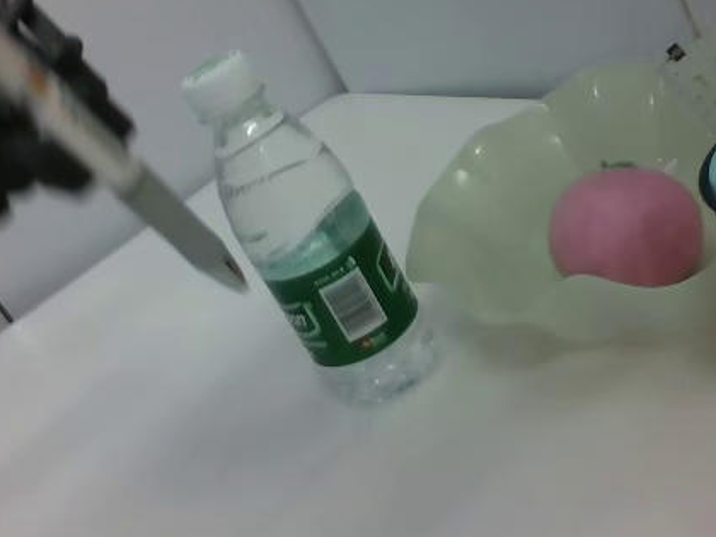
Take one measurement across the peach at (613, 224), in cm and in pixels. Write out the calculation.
Actual span: about 6.3 cm
Opposite edges: (552, 219), (703, 232)
Span in pixels = sqrt((703 - 552)^2 + (232 - 219)^2) = 152 px
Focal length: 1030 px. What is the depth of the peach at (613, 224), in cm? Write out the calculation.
Distance = focal length * actual span / span in pixels = 1030 * 6.3 / 152 = 42.7 cm
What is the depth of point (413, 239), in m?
0.496
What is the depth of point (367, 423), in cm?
48.6
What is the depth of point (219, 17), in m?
0.892
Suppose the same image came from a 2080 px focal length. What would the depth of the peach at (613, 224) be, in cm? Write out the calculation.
Distance = focal length * actual span / span in pixels = 2080 * 6.3 / 152 = 86.2 cm
